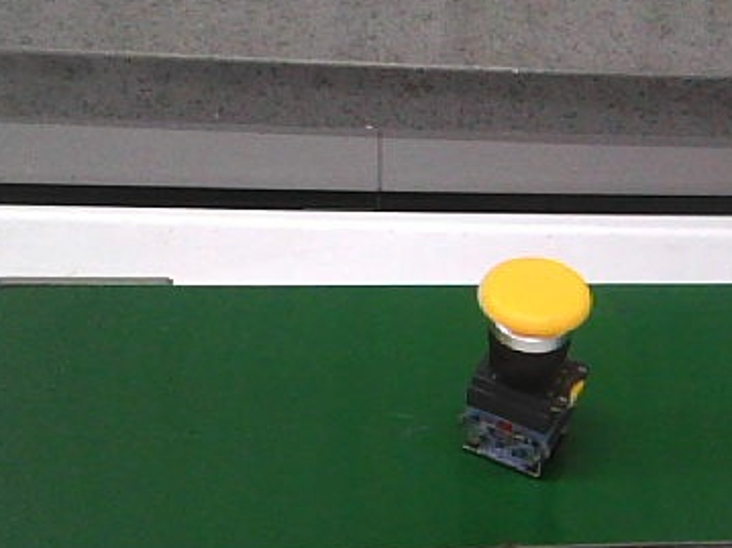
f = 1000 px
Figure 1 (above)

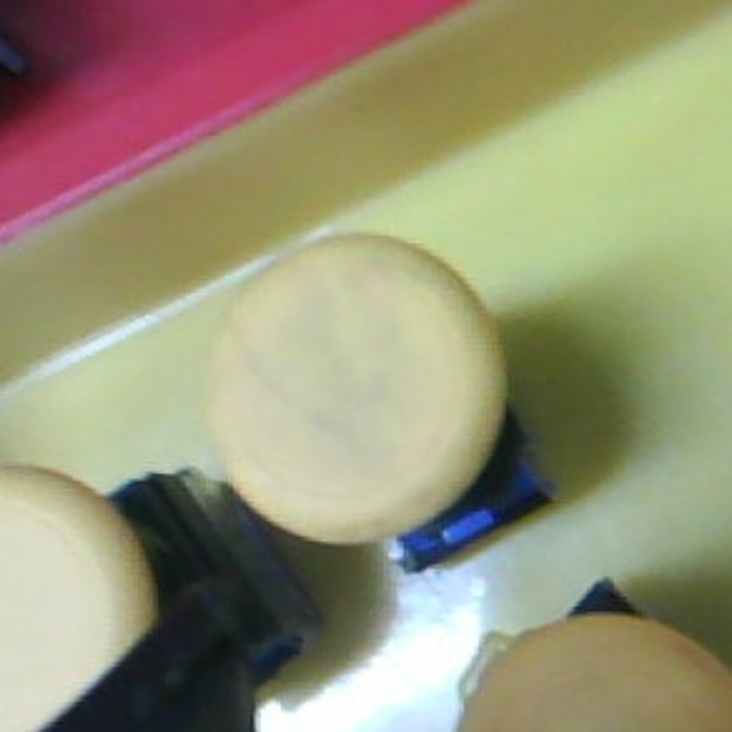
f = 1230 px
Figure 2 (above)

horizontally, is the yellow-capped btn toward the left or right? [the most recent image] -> left
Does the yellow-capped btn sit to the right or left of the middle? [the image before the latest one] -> right
